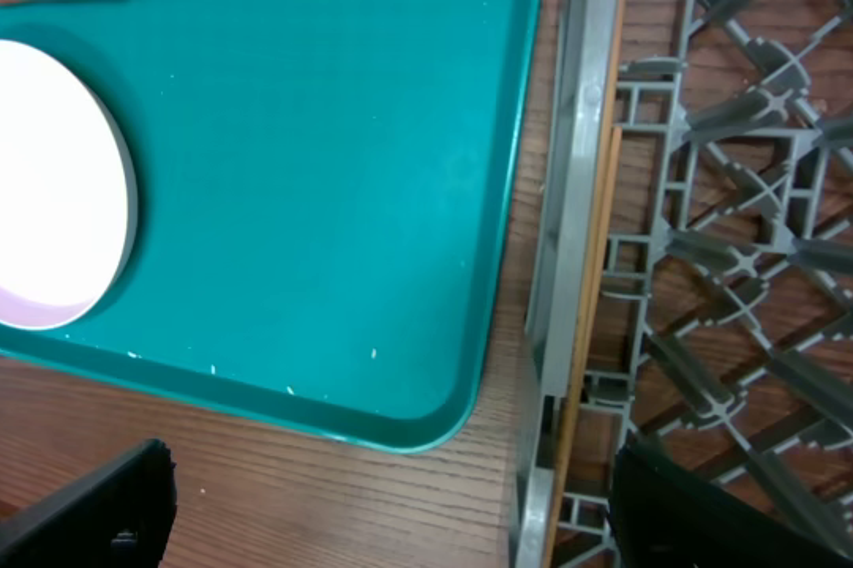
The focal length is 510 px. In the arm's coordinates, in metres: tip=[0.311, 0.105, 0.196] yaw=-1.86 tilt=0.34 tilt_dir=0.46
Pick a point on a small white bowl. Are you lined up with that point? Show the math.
Small white bowl: pixel (18, 160)
Spot straight below the gripper: (474, 282)
Error right in the image ≈ -0.311 m
Error up in the image ≈ 0.067 m
Image right, in the arm's axes = (cos(yaw), sin(yaw)) = (cos(-1.86), sin(-1.86)) = (-0.285, -0.958)
Image up, in the arm's axes = (-sin(yaw), cos(yaw)) = (0.958, -0.285)
Move = error right × image right + error up × image up = -0.311 × (-0.285, -0.958) + 0.067 × (0.958, -0.285) = (0.153, 0.279) m
New position = tip + move = (0.311, 0.105) + (0.153, 0.279) = (0.464, 0.384) m
Length of the move = √(0.153² + 0.279²) = 0.318 m
Lined up (within 0.02 m)? 0.318 ≥ 0.02, so no
